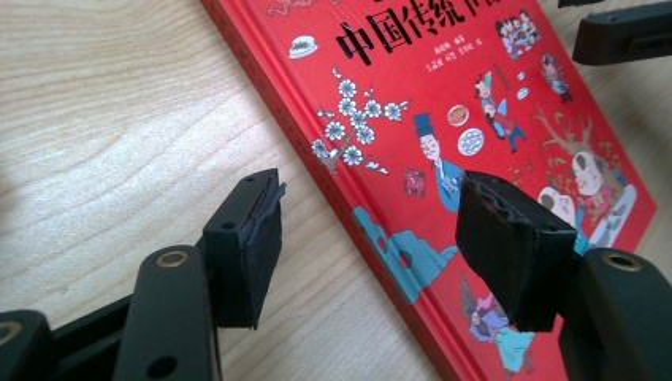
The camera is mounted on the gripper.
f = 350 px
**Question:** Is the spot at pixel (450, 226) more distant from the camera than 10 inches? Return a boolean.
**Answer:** false

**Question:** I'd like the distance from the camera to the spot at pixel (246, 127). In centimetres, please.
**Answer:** 11.4 centimetres

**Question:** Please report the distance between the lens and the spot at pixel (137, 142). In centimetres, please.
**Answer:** 9.9 centimetres

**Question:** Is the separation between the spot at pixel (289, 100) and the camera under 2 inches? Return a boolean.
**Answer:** false

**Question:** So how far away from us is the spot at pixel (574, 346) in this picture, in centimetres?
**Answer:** 6.2 centimetres

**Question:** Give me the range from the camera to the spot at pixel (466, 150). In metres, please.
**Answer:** 0.135 metres

